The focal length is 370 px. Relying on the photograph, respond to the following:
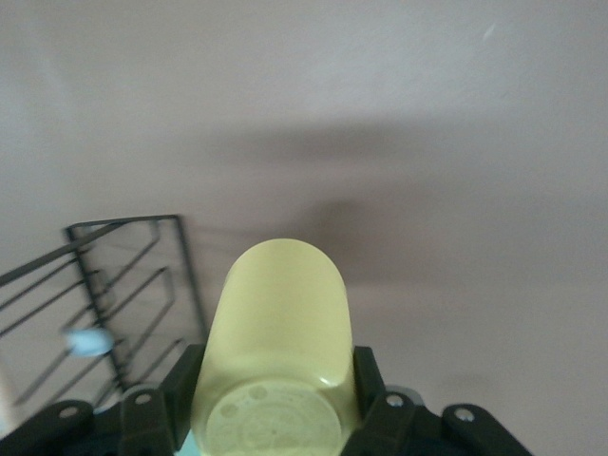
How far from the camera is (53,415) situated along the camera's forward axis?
10.2cm

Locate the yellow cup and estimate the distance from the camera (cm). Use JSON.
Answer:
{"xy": [281, 357], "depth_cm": 12.2}

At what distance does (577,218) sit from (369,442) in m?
0.325

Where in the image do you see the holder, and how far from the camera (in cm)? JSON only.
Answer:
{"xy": [105, 284], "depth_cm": 40.8}

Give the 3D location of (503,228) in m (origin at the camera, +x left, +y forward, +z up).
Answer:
(-0.178, 0.329, 0.001)

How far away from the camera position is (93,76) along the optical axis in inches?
13.21

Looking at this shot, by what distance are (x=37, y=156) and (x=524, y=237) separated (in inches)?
18.85

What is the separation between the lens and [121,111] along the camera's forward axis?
0.343 metres

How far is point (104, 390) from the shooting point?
46.0cm

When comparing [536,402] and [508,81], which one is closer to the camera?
[508,81]

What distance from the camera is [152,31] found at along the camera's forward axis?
1.037 feet

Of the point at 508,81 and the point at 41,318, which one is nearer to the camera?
the point at 508,81

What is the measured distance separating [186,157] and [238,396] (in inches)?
10.93

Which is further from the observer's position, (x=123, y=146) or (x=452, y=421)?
(x=123, y=146)

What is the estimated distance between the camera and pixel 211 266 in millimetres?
384

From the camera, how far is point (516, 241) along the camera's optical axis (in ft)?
1.088

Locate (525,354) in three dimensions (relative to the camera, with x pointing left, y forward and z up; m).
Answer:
(-0.221, 0.367, -0.126)

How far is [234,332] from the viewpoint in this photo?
0.445 feet

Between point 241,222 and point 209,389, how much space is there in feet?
0.822
